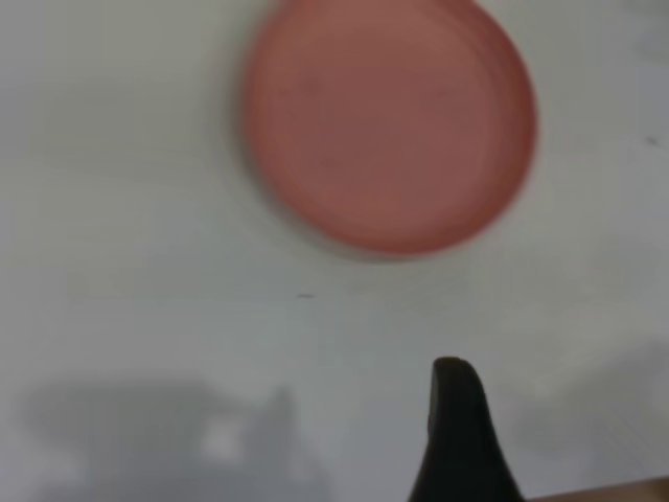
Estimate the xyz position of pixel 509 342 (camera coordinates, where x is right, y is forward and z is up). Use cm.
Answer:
(10.9, 41.6, -5.4)

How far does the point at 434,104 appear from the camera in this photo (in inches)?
17.19

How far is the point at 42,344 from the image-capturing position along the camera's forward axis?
34.4 cm

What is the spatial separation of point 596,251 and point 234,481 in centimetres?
28.3

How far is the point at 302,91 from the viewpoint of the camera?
0.413 meters

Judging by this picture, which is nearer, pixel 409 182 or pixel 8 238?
pixel 8 238

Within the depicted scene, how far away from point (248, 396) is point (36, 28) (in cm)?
24.9

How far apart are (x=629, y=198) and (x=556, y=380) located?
0.146 meters

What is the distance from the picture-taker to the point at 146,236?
0.370 meters

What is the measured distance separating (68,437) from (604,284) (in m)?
0.348

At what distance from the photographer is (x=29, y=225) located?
35.5cm

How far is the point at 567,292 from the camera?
43.4 centimetres

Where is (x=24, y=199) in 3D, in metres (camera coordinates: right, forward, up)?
(-0.175, 0.357, 0.033)

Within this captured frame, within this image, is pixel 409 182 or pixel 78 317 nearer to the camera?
pixel 78 317

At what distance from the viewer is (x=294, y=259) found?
1.277ft

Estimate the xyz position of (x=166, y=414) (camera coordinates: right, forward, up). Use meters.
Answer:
(-0.096, 0.353, -0.086)

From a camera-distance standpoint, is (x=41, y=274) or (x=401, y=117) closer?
(x=41, y=274)

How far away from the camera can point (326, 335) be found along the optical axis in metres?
0.385

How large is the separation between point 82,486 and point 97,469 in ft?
0.036

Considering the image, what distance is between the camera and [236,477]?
1.168 feet

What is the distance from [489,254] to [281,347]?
6.00 inches
